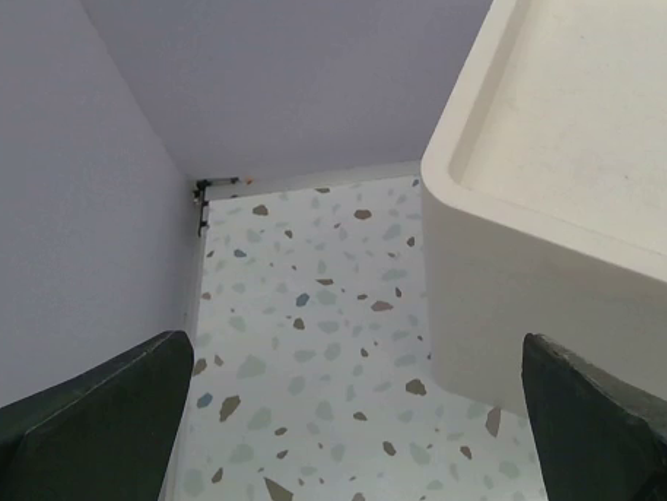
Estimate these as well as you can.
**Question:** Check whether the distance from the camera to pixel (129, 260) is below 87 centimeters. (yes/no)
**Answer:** yes

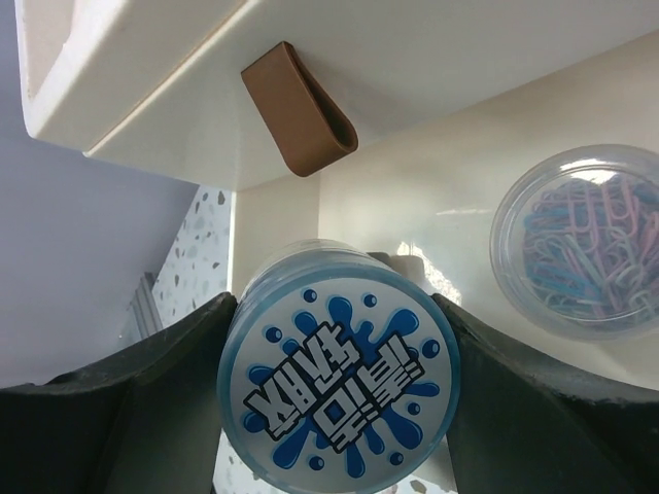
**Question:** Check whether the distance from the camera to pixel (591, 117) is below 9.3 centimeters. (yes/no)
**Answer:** no

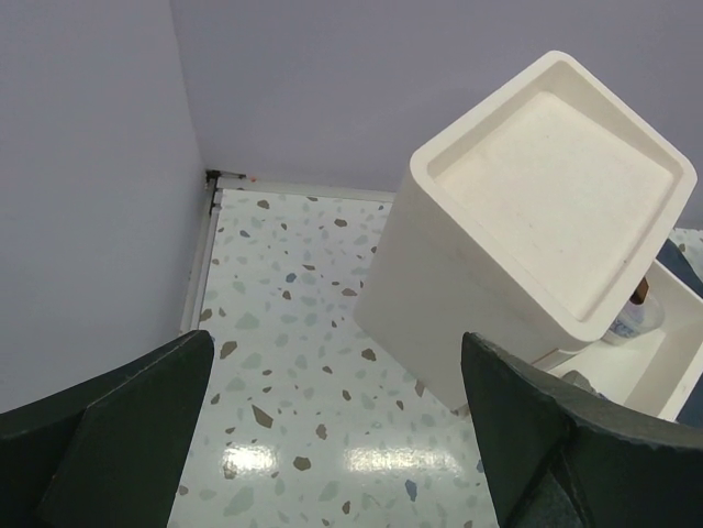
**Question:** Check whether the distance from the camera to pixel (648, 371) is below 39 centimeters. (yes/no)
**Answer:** no

